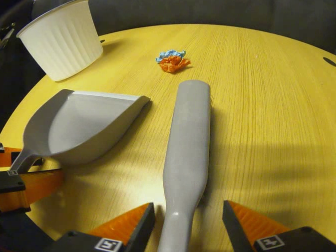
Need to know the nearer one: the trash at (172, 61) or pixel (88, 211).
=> Pixel (88, 211).
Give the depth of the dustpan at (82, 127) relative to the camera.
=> 9.5 inches.
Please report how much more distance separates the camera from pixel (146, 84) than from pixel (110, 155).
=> 2.9 inches.
